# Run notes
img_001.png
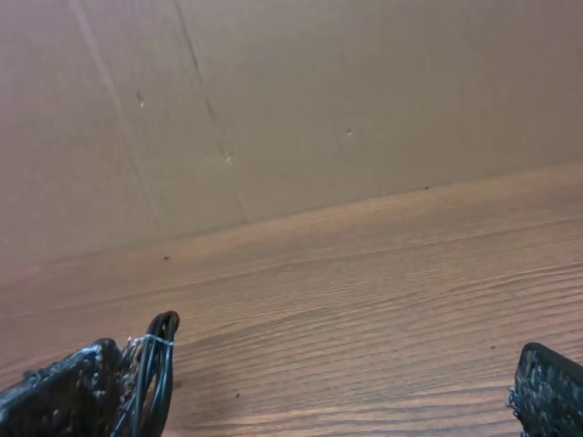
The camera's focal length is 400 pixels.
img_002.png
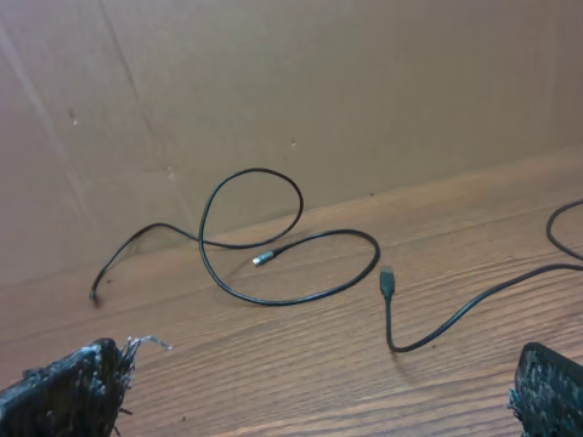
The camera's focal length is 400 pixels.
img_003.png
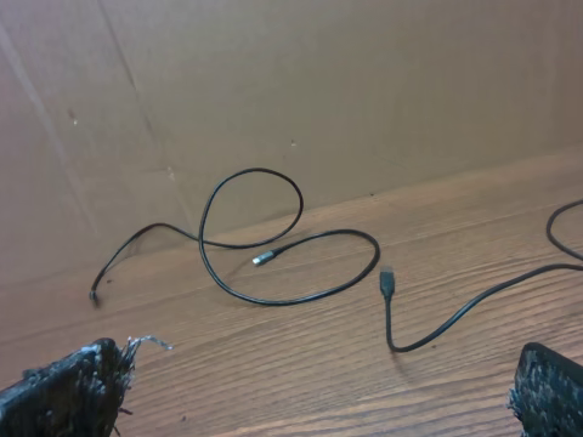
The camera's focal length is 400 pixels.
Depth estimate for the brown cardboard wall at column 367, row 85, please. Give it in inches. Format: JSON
{"value_in": 22.3}
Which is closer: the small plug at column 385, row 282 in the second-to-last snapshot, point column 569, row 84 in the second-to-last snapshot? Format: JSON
{"value": "small plug at column 385, row 282 in the second-to-last snapshot"}
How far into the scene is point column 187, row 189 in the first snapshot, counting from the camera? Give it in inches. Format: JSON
{"value_in": 25.9}
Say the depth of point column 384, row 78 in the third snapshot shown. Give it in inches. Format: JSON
{"value_in": 22.1}
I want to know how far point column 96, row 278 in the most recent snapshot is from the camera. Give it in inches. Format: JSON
{"value_in": 24.3}
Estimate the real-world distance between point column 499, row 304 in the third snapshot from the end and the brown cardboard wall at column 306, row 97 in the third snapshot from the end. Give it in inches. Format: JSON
{"value_in": 15.1}
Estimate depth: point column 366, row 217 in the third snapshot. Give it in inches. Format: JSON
{"value_in": 22.3}
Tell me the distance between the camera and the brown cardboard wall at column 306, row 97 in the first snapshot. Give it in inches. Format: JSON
{"value_in": 22.7}
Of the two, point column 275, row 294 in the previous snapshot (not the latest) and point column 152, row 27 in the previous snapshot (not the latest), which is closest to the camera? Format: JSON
{"value": "point column 275, row 294 in the previous snapshot (not the latest)"}
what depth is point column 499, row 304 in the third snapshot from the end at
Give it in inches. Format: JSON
{"value_in": 13.6}
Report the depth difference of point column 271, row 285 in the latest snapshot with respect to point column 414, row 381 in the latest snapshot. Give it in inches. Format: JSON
{"value_in": 6.9}
